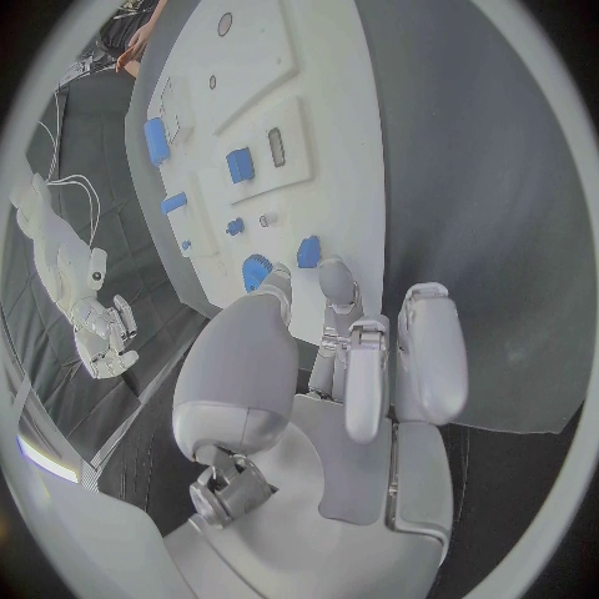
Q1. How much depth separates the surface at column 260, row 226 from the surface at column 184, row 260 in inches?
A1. 8.0 in

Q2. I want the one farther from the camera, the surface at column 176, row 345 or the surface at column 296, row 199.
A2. the surface at column 176, row 345

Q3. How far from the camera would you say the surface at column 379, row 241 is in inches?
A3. 4.6 in

